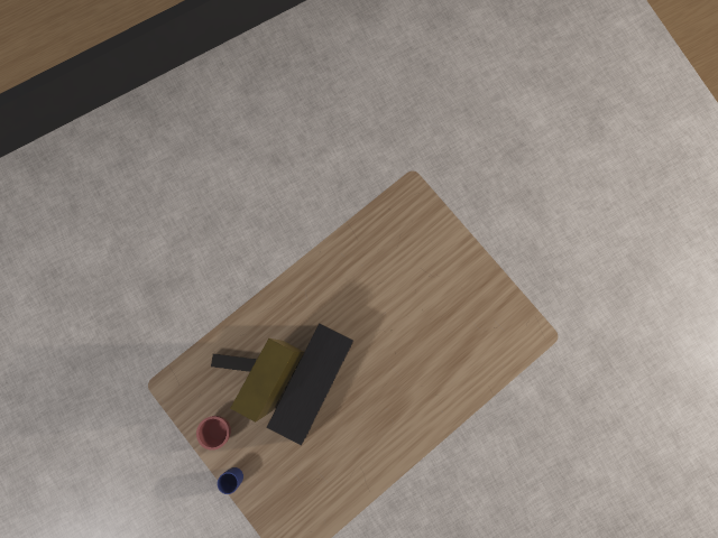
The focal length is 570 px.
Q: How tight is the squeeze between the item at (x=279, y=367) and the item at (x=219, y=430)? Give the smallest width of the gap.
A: 4.5 cm.
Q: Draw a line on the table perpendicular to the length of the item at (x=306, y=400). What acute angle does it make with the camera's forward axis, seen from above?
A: 64 degrees.
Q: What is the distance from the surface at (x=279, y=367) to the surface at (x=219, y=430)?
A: 22.0 cm.
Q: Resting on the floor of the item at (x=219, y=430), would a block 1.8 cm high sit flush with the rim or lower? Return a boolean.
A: True
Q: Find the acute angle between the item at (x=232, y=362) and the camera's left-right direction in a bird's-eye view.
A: 7 degrees.
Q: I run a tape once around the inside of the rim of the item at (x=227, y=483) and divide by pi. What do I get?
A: 2.9 cm.
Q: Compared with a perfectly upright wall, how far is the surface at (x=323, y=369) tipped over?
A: 90 degrees.
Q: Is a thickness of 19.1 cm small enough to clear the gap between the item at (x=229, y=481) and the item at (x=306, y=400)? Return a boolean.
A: False
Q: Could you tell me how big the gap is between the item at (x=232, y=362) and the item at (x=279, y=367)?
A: 0.9 cm.
